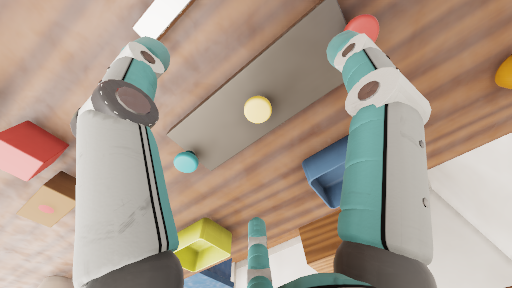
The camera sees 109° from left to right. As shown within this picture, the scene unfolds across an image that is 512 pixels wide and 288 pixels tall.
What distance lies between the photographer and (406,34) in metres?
0.221

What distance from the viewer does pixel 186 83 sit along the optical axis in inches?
9.56

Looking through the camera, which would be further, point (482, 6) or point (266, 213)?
point (266, 213)

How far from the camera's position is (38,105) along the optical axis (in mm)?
251

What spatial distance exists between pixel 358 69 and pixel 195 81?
216 millimetres

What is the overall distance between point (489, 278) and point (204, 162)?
1.858 m

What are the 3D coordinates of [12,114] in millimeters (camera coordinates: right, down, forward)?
(-339, -41, 257)

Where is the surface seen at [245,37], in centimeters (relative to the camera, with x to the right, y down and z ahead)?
(-1.2, -12.5, 21.7)

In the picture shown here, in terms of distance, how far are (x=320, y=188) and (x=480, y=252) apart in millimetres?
1699

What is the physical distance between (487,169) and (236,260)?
92.66 inches

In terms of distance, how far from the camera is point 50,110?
25.6cm

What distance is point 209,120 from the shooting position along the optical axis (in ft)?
0.825

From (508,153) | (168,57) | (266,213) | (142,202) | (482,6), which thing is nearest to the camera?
(142,202)

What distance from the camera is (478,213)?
3.685ft

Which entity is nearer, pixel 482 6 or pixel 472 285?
pixel 482 6

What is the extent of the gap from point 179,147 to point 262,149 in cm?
13.5

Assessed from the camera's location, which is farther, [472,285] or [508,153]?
[472,285]

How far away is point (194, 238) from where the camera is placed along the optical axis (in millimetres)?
363

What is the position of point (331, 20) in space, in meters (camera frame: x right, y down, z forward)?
(0.079, -0.130, 0.194)

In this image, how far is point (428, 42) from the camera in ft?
0.745

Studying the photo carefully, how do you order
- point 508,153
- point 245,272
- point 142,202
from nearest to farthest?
point 142,202, point 508,153, point 245,272

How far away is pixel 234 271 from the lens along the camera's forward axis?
7.267 ft

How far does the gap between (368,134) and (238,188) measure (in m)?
0.322
